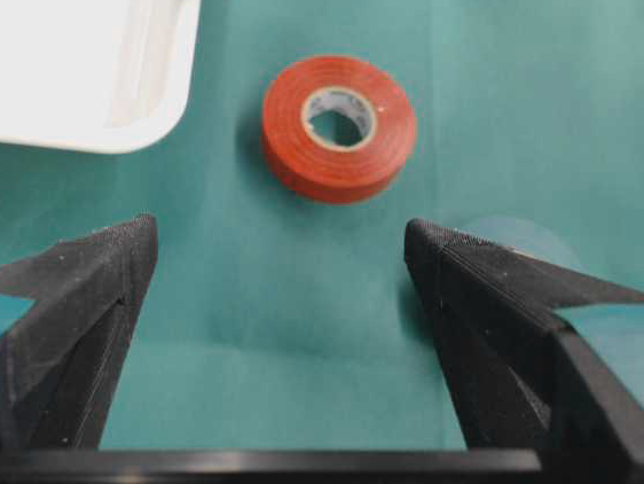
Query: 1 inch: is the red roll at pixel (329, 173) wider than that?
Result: yes
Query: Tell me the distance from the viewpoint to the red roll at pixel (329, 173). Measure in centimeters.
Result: roughly 32.7 centimeters
